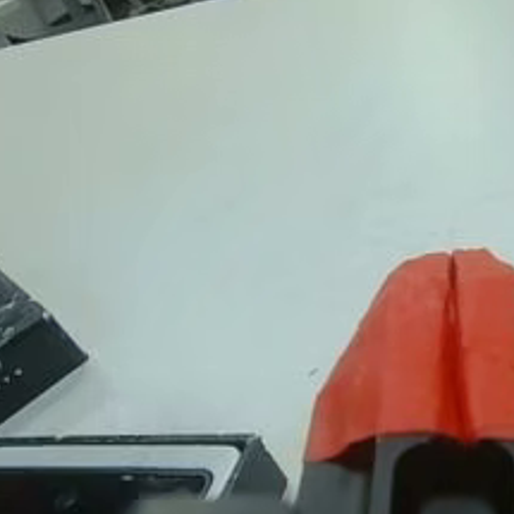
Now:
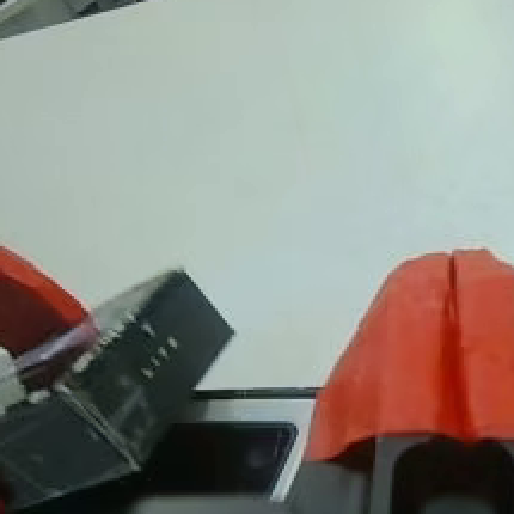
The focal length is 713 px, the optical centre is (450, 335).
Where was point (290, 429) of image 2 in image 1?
[209, 475]
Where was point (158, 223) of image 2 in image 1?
[107, 256]
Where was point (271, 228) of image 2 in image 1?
[215, 264]
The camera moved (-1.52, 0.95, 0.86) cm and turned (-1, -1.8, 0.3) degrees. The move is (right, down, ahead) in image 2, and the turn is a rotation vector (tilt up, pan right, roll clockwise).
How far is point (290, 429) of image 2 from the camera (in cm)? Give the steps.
Same point in image 1: (209, 475)
Lens distortion: small
Corrected for the turn = (209, 475) rotated by (1, 1.8, -0.3) degrees = (235, 462)
Shift in x = 235 - 290 = -55 px
Pixels from centre = 235 - 450 = -215 px
Depth = (focal length * move right - pixels from centre * move ahead) / shift = (713 * (-1.52) - (-215) * 0.86) / (-55) = (-1083.76 - (-184.9)) / (-55) = -898.86 / (-55) = 16.3 cm
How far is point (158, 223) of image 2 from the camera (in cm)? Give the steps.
Same point in image 1: (107, 256)
Lens distortion: small
Corrected for the turn = (107, 256) rotated by (1, 1.8, -0.3) degrees = (133, 246)
Shift in x = 133 - 158 = -25 px
Pixels from centre = 133 - 450 = -317 px
Depth = (focal length * move right - pixels from centre * move ahead) / shift = (713 * (-1.52) - (-317) * 0.86) / (-25) = (-1083.76 - (-272.62)) / (-25) = -811.14 / (-25) = 32.4 cm
